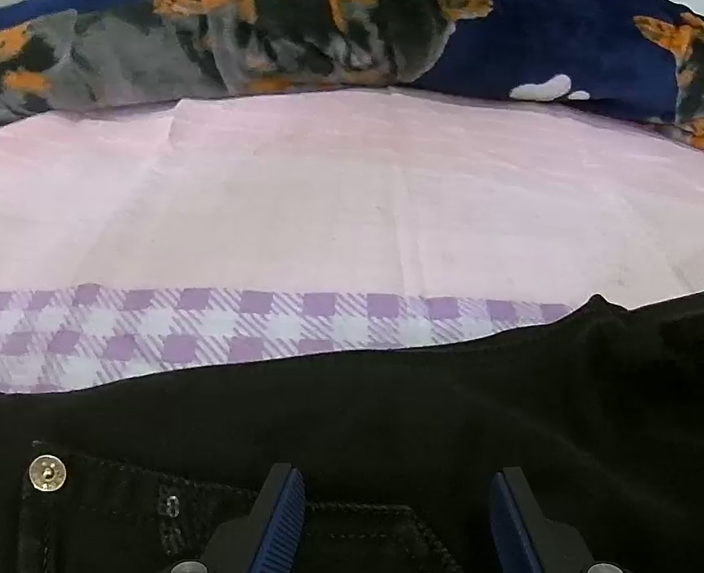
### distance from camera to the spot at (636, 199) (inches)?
11.8 in

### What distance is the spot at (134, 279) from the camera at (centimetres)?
20.8 cm

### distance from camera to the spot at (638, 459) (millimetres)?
138 mm

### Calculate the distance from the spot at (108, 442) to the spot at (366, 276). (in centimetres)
13.0 cm

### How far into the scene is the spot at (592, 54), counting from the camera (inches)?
13.4 in

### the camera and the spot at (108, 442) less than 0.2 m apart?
yep

